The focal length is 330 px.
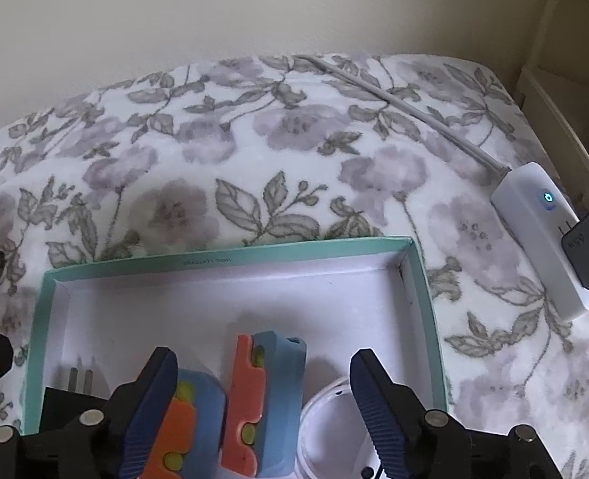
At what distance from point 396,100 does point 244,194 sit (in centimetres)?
16.6

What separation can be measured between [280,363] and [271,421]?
0.085ft

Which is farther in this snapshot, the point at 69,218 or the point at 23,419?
the point at 69,218

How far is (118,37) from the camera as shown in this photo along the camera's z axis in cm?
28.9

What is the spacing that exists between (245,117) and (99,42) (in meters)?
0.226

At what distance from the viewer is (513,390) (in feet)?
0.506

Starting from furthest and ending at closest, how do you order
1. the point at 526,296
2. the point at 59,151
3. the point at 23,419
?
1. the point at 59,151
2. the point at 526,296
3. the point at 23,419

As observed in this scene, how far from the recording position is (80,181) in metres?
0.246

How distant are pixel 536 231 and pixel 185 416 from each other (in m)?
0.247

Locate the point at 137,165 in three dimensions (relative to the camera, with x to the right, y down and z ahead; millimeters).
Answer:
(-130, -65, 249)

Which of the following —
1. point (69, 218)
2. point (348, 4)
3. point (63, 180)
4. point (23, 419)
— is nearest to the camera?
point (23, 419)

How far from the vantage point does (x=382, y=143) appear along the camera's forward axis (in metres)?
0.249

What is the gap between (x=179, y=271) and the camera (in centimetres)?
18.4

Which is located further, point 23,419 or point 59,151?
point 59,151

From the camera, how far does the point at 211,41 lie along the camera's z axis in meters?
0.318

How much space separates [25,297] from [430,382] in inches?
11.33

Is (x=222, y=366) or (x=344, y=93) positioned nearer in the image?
(x=222, y=366)

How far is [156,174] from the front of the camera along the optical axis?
9.55 inches

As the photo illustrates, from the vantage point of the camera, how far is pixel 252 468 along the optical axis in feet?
0.377

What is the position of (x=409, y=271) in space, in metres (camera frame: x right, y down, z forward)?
(0.066, 0.017, 0.179)

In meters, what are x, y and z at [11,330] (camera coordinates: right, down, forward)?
(-0.220, 0.067, 0.179)

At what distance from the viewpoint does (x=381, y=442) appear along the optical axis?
0.075 metres

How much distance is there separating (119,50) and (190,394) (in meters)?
0.377
